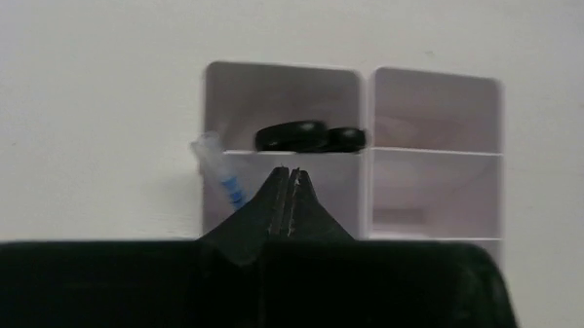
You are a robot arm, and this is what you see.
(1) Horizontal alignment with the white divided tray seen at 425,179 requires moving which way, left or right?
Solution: right
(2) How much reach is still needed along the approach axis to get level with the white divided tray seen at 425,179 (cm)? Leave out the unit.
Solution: 6.8
